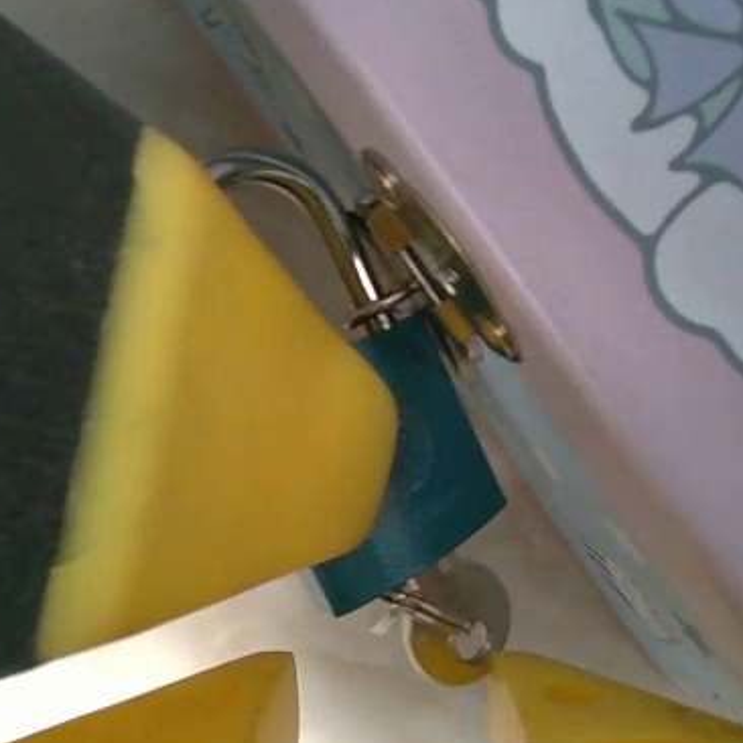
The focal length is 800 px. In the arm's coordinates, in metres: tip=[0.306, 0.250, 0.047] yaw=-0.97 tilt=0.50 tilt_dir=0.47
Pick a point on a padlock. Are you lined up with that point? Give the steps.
Padlock: pixel (441, 494)
Going straight down, the gripper lands at: (376, 616)
Offset right in the image ~ 0.005 m
Offset up in the image ~ 0.023 m
Image right, in the arm's axes = (cos(yaw), sin(yaw)) = (cos(-0.97), sin(-0.97)) = (0.565, -0.825)
Image up, in the arm's axes = (-sin(yaw), cos(yaw)) = (0.825, 0.565)
Move = offset right * image right + offset up * image up = 0.005 * (0.565, -0.825) + 0.023 * (0.825, 0.565) = (0.022, 0.009) m
New position = tip + move = (0.306, 0.250) + (0.022, 0.009) = (0.328, 0.259) m
Distance to move = sqrt(0.022**2 + 0.009**2) = 0.024 m
Lined up (within 0.02 m)? 0.024 >= 0.02, so no
